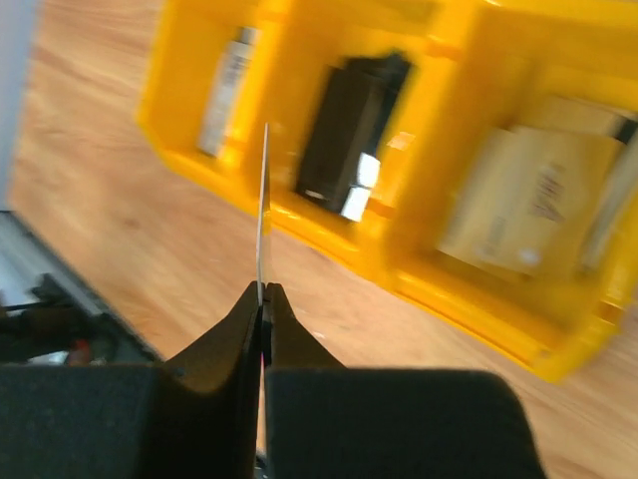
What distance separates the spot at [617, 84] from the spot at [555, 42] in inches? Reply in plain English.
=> Straight-line distance, the spot at [617, 84] to the spot at [555, 42]: 1.8 inches.
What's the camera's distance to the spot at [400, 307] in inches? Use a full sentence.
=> The picture puts the spot at [400, 307] at a depth of 12.8 inches.
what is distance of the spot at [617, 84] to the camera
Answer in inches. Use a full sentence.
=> The depth of the spot at [617, 84] is 9.6 inches.
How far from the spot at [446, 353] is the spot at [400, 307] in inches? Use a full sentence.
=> The Euclidean distance from the spot at [400, 307] to the spot at [446, 353] measures 1.7 inches.
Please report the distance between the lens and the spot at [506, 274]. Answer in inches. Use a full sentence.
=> Measured from the camera, the spot at [506, 274] is 11.0 inches away.
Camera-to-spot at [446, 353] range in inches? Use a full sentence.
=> The camera sees the spot at [446, 353] at a depth of 12.2 inches.
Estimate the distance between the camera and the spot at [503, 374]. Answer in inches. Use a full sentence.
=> The depth at the spot at [503, 374] is 11.4 inches.
